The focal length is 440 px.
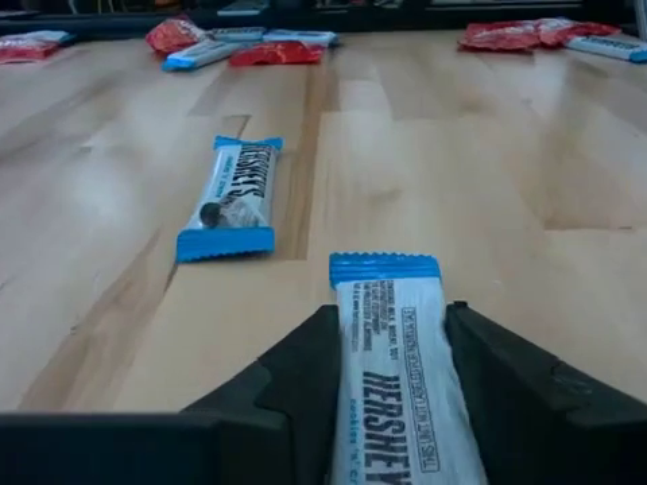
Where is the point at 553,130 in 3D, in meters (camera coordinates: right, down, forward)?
(0.140, -0.068, 0.255)

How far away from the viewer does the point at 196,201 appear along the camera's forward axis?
21.1 centimetres

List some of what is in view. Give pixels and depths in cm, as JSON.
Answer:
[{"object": "blue bar", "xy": [384, 377], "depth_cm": 9.1}]

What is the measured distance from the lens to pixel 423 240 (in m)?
0.17

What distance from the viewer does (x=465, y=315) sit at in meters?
0.10

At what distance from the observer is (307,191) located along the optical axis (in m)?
0.21

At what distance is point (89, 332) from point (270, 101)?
0.733 ft

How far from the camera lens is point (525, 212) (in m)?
0.18

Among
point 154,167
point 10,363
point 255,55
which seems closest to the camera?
point 10,363

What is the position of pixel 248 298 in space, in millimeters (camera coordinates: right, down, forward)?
(-26, 19, 153)

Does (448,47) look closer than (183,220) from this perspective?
No

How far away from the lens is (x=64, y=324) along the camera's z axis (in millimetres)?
149

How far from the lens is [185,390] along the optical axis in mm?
124

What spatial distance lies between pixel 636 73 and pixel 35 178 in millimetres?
436

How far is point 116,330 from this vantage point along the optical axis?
145 mm

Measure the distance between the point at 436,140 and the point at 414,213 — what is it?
83mm

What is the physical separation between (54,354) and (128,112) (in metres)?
0.23

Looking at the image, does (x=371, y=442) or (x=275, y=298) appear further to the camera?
(x=275, y=298)
